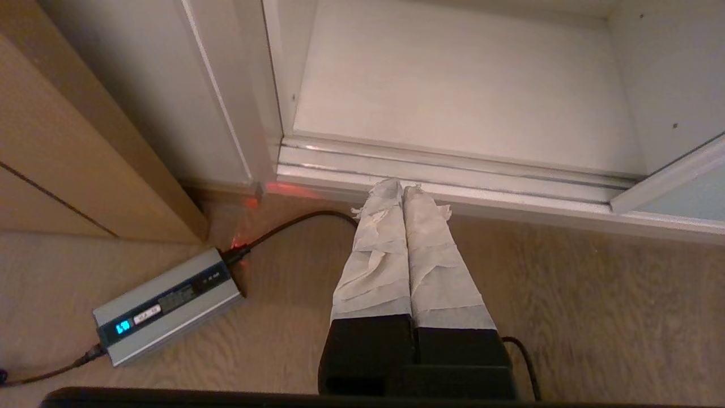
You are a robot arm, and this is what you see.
Along the camera's viewing axis, the silver rails is 74.2 centimeters out.
The silver power brick has a width of 10.0 centimeters.
Measured from the camera, the silver power brick is 60.5 centimeters away.
